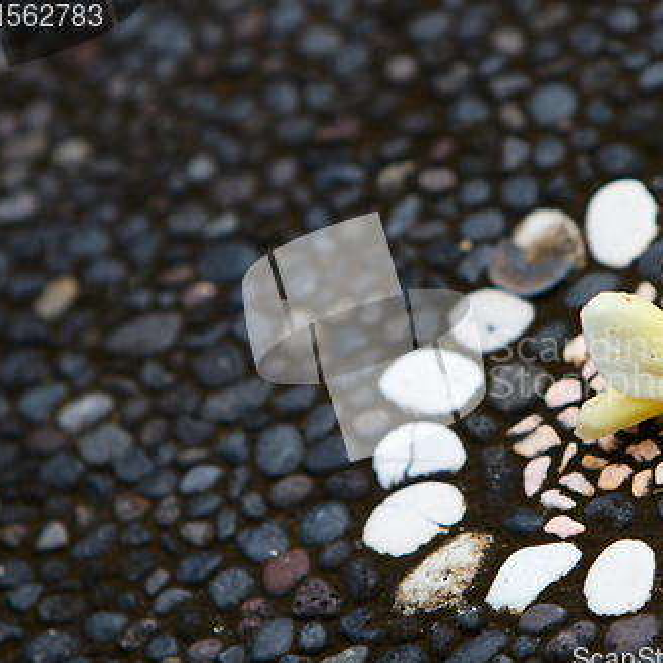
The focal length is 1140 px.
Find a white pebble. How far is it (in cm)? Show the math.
Position in the image: (413, 517)
Opposite edges: (365, 544), (460, 493)
Apparent span = sqrt((460 - 365)^2 + (544 - 493)^2) = 108 px
True span ≈ 3.0 cm
Distance from the camera = focal length * true span / apparent span = 1140 * 3.0 / 108 = 31.7 cm
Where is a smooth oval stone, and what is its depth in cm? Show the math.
Position in the image: (430, 383)
Opposite edges: (379, 383), (483, 381)
Apparent span = sqrt((483 - 379)^2 + (383 - 381)^2) = 104 px
True span ≈ 3.0 cm
Distance from the camera = focal length * true span / apparent span = 1140 * 3.0 / 104 = 32.9 cm
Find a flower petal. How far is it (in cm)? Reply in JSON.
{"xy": [647, 352], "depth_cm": 27.4}
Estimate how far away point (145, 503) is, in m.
0.333
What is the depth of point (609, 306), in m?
0.272
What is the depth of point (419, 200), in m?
0.371
